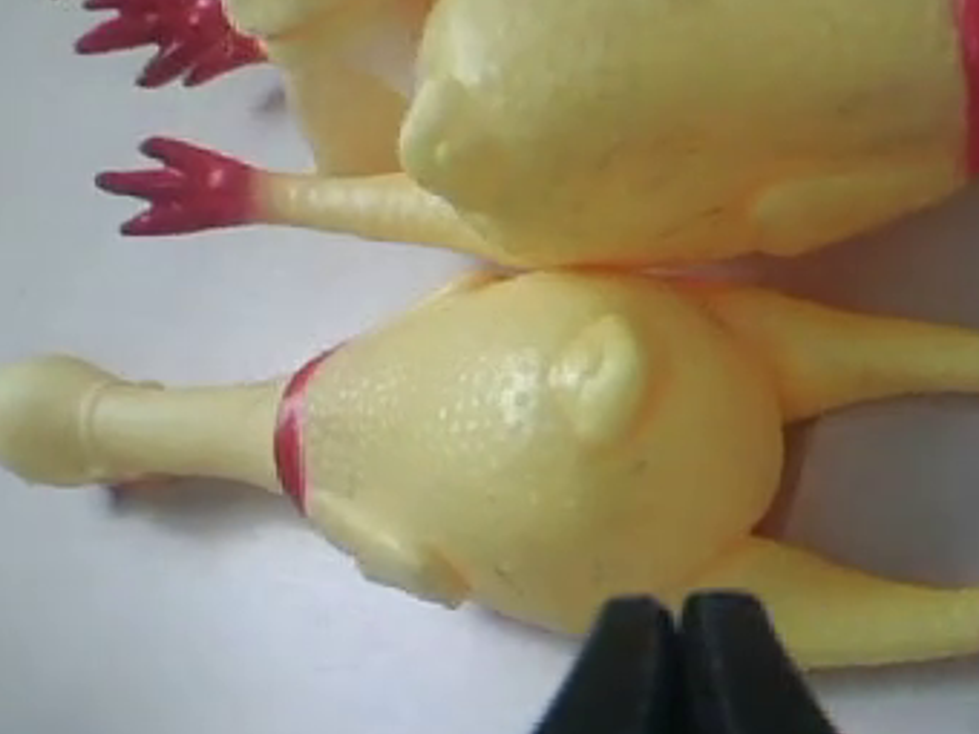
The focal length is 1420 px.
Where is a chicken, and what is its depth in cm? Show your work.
Pixel: (551, 444)
Opposite edges: (581, 631), (622, 274)
Size in pixels = √((622 - 581)² + (631 - 274)²) = 359 px
True size ≈ 7.6 cm
Depth = focal length × true size / size in pixels = 1420 × 7.6 / 359 = 30.1 cm
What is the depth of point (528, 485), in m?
0.285
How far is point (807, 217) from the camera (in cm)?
30.4
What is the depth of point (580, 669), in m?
0.099
